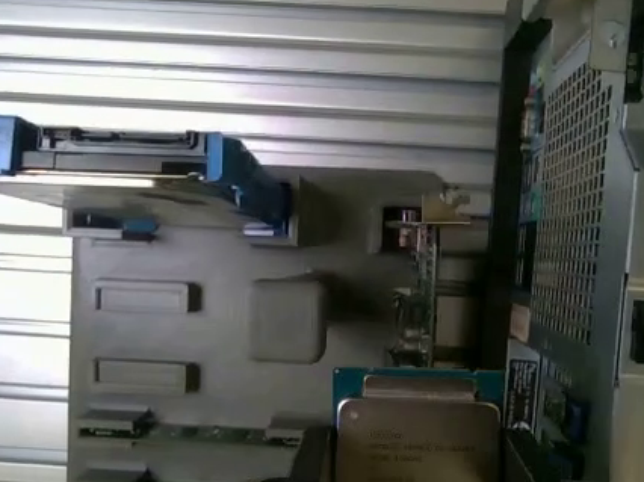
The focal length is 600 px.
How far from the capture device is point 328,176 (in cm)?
35.3

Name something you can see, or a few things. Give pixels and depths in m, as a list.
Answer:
- cpu (416, 470): 0.138 m

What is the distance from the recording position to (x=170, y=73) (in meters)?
0.37

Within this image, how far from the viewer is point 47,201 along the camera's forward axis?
0.28 meters

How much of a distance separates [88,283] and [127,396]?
0.07m

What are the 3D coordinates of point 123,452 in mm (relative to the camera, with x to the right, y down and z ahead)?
(-117, 125, 351)

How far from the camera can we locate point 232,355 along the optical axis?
1.148 feet

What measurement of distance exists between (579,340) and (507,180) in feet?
0.45

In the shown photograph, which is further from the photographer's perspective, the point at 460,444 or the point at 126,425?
the point at 126,425

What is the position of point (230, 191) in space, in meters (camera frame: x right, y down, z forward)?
(-0.032, -0.017, 0.215)

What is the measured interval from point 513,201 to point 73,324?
0.27m

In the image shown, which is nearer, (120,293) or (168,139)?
(168,139)

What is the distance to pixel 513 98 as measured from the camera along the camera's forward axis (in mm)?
327

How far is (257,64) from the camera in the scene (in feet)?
1.19

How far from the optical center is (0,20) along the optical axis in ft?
1.25

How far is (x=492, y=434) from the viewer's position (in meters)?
0.14

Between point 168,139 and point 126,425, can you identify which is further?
point 126,425

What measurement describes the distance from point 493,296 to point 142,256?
0.670 ft
